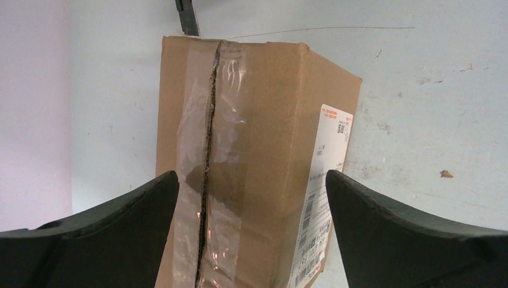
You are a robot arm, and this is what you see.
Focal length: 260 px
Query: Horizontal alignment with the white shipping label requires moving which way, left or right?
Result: right
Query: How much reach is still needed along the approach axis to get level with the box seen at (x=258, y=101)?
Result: about 0.4 inches
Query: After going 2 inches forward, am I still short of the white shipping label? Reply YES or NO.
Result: NO
